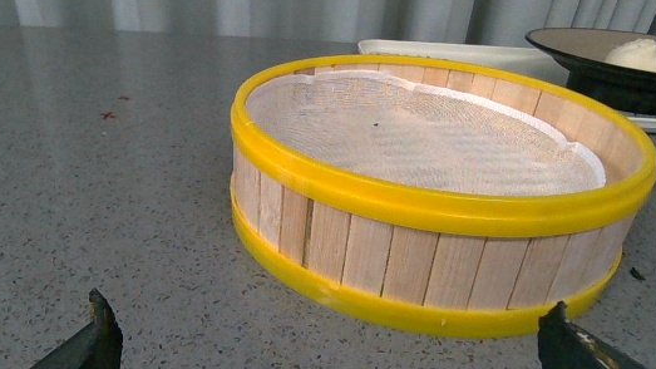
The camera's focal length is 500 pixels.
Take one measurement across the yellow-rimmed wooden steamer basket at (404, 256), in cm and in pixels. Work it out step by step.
True span ≈ 17.6 cm
Opposite edges: (233, 164), (628, 227)
Apparent span = √((628 − 233)² + (227 − 164)²) = 400 px
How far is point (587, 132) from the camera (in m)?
0.29
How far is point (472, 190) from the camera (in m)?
0.26
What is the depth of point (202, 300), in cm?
22.3
